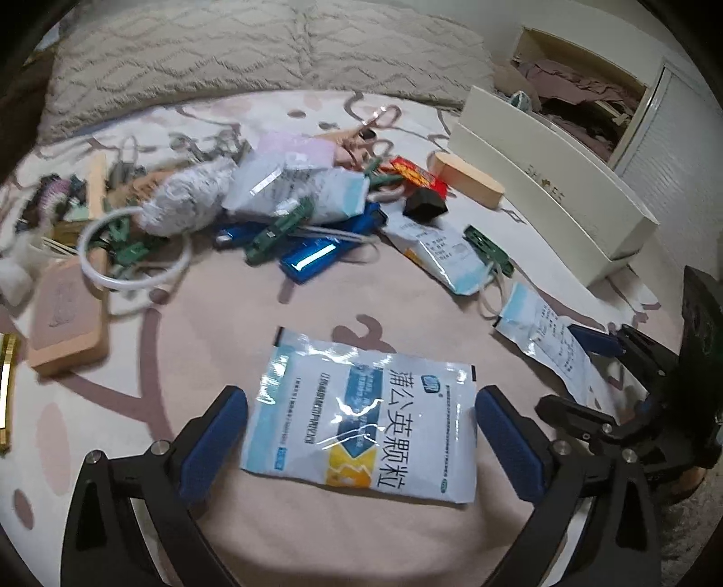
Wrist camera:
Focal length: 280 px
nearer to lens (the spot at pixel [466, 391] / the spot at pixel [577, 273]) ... spot at pixel [466, 391]
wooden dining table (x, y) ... Not found
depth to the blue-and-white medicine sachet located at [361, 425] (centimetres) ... 10.9
